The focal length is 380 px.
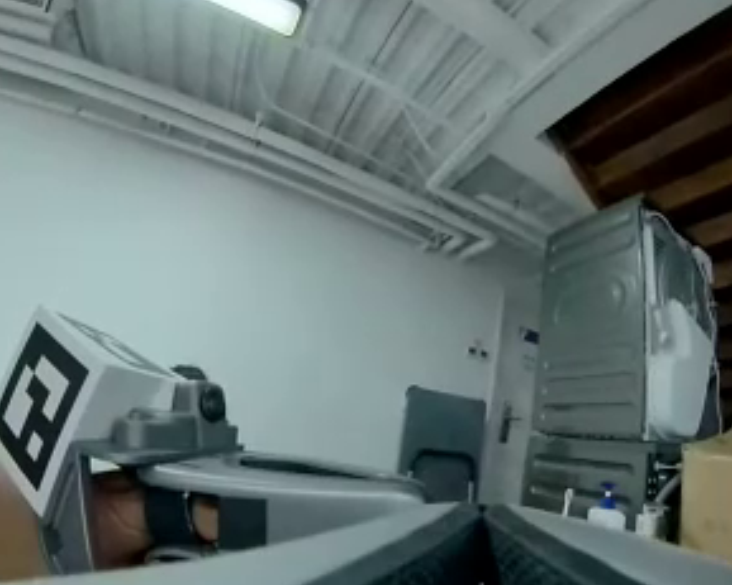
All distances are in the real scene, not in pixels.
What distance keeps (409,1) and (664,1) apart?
1174 millimetres

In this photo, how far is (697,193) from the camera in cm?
145.9

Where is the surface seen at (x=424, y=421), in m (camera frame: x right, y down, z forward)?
(0.368, 0.880, 2.509)

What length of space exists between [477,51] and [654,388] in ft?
6.064

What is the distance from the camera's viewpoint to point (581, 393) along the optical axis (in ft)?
3.633

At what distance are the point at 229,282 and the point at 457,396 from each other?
1.744m

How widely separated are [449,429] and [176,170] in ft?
8.496

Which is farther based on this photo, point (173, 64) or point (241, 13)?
point (173, 64)

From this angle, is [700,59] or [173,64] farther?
[173,64]

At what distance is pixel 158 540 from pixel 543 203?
2928 millimetres

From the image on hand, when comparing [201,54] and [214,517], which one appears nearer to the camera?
[214,517]

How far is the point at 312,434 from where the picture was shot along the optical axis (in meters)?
2.461

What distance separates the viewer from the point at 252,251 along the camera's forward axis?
2.657 meters

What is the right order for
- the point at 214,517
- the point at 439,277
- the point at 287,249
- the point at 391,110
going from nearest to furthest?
the point at 214,517
the point at 391,110
the point at 287,249
the point at 439,277

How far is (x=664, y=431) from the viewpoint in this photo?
835mm

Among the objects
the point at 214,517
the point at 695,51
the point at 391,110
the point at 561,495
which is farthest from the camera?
the point at 391,110

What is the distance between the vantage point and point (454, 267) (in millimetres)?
3137

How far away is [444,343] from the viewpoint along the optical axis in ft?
9.591

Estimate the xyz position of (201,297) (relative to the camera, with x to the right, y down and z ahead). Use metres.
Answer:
(-1.049, 0.027, 2.492)

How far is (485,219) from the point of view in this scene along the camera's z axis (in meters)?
2.832

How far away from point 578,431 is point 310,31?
233.4 cm

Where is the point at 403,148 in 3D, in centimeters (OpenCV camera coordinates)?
(23.7, -103.0, 266.7)

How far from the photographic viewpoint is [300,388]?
8.261 feet
